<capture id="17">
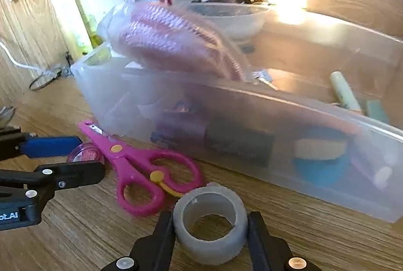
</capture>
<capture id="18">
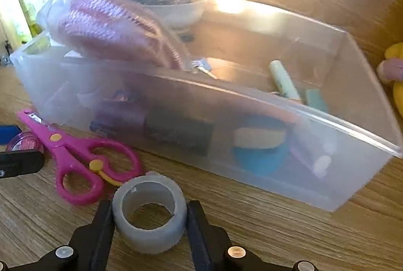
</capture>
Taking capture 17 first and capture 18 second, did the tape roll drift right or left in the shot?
left

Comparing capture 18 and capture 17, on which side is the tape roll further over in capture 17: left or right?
right

